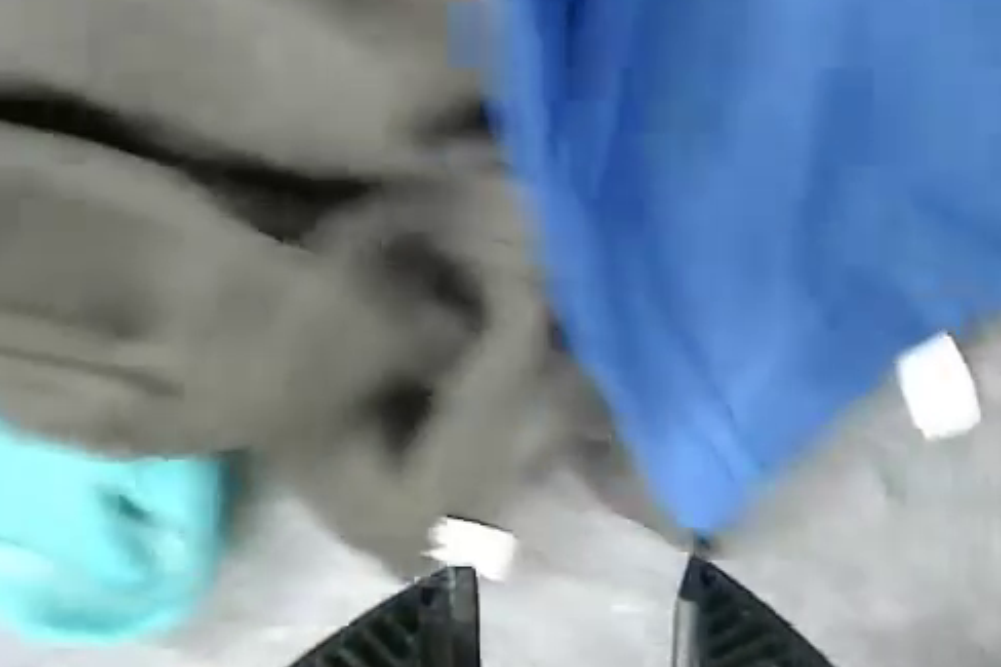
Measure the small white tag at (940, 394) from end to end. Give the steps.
Real span ≈ 2.1 cm
Edges: (921, 346), (957, 435)
Span in pixels = √((957 − 921)² + (435 − 346)²) = 96 px
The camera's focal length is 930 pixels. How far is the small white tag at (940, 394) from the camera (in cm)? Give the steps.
Distance from the camera = focal length × real span / span in pixels = 930 × 2.1 / 96 = 20.3 cm
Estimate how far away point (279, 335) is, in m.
0.165
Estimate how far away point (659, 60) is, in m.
0.176
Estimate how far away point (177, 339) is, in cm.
17.5
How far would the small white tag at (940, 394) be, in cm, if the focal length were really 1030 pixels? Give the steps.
Distance from the camera = focal length × real span / span in pixels = 1030 × 2.1 / 96 = 22.5 cm
